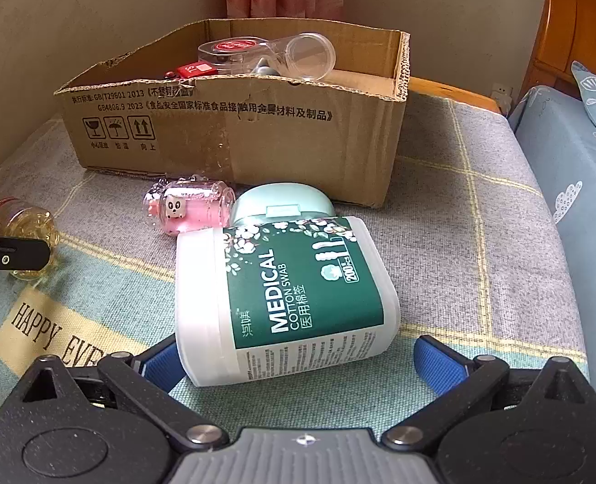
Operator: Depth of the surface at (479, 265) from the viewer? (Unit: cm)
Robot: about 18 cm
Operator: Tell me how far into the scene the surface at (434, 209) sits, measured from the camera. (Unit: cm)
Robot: about 21 cm
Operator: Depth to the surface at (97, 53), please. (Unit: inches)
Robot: about 15 in
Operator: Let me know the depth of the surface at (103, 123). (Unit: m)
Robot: about 0.21 m
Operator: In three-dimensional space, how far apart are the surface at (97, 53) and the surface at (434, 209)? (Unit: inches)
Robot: about 20 in
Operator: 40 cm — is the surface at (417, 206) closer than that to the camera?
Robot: yes
